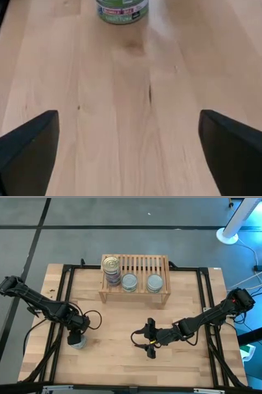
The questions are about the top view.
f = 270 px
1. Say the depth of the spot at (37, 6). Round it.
47 cm
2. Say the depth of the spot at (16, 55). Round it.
39 cm
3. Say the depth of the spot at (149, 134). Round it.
31 cm
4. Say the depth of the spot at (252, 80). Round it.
34 cm
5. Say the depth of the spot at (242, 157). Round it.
9 cm
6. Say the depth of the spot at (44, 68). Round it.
38 cm
